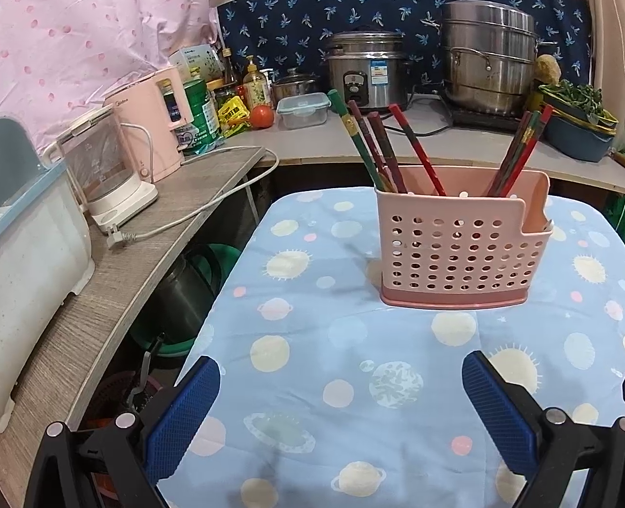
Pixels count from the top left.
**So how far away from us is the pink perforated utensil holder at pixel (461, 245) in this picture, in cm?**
25 centimetres

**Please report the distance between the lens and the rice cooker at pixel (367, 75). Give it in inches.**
28 inches

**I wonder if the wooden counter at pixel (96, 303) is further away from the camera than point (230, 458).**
yep

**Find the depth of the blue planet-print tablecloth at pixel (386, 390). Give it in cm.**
25 centimetres

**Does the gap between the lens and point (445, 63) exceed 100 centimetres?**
nope

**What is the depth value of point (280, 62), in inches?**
40 inches

